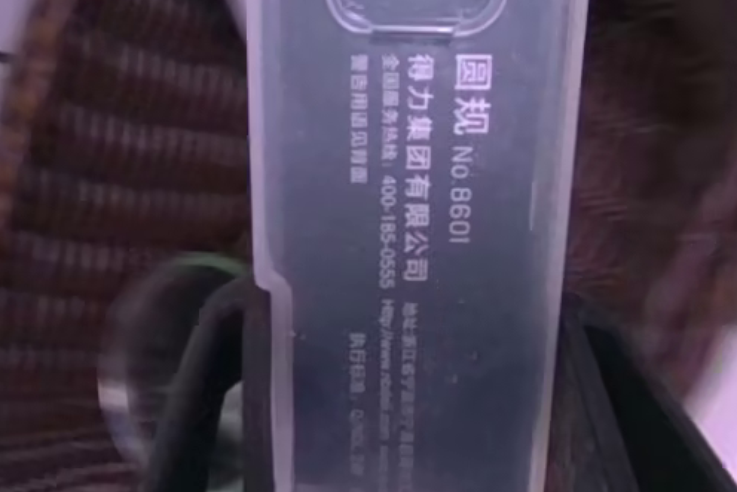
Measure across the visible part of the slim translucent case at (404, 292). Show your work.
Actual span: about 4.5 cm
Endpoints: (259, 288), (558, 297)
Span in the image = sqrt((558 - 259)^2 + (297 - 288)^2) = 299 px
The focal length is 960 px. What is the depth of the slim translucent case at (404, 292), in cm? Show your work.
Distance from the camera = focal length * actual span / span in the image = 960 * 4.5 / 299 = 14.4 cm
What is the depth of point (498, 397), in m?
0.150
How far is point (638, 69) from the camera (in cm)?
27.2
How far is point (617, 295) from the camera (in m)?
0.274
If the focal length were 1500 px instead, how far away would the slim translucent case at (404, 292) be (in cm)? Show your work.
Distance from the camera = focal length * actual span / span in the image = 1500 * 4.5 / 299 = 22.6 cm
